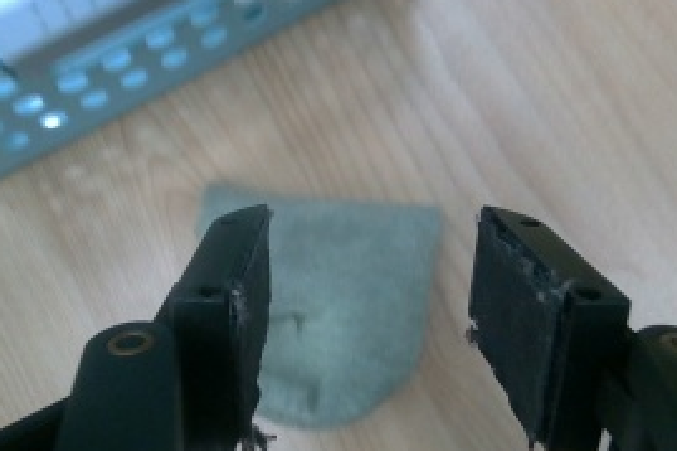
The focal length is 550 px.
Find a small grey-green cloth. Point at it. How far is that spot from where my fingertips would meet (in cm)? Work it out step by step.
Where the fingertips would meet: pixel (361, 268), depth: about 11.2 cm
Small grey-green cloth: pixel (341, 303), depth: about 18.6 cm
Forward = object depth - fingertip depth = 18.6 - 11.2 = 7.4 cm
Right of the fingertips: about -0.1 cm
Down from the fingertips: about 1.7 cm
Straight-line distance = sqrt(forward^2 + right^2 + down^2) = sqrt(7.4^2 + (-0.1)^2 + 1.7^2) = 7.6 cm
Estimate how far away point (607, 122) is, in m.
0.193
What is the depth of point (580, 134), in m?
0.193
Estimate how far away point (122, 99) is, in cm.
18.6
